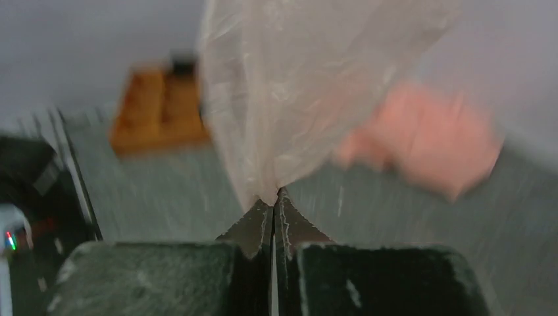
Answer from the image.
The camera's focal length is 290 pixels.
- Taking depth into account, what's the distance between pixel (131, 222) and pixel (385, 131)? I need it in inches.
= 18.6
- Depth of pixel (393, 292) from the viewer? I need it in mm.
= 30
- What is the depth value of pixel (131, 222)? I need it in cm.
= 46.1
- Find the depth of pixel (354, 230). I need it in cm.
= 43.7
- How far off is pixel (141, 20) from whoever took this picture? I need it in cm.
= 66.2
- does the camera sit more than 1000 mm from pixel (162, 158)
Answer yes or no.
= No
